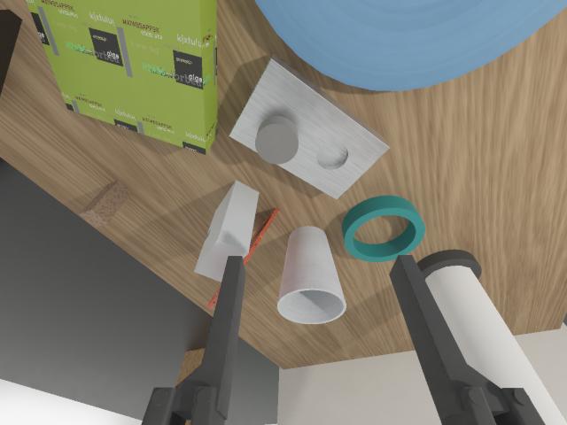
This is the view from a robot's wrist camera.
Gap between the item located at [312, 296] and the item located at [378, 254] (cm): 2.0
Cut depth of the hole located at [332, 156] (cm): 0.7
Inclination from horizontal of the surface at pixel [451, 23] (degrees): 17
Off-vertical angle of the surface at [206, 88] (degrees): 1
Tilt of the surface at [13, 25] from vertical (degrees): 0
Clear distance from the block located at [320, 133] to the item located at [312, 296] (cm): 6.5
